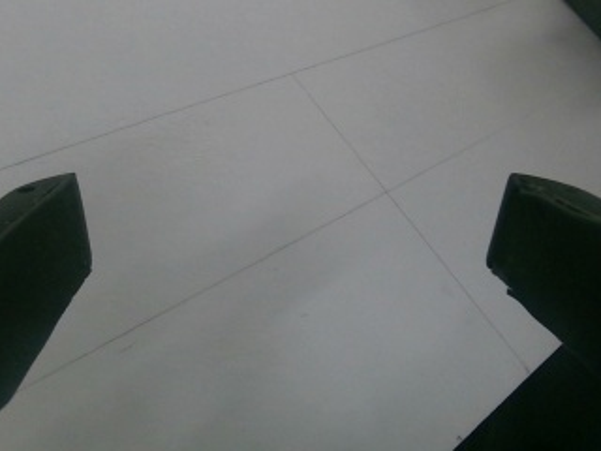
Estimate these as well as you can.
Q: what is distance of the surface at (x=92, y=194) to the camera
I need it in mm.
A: 174 mm
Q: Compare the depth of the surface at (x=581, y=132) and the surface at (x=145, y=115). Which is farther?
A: the surface at (x=581, y=132)
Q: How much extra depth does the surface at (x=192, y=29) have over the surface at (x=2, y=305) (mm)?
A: 183 mm
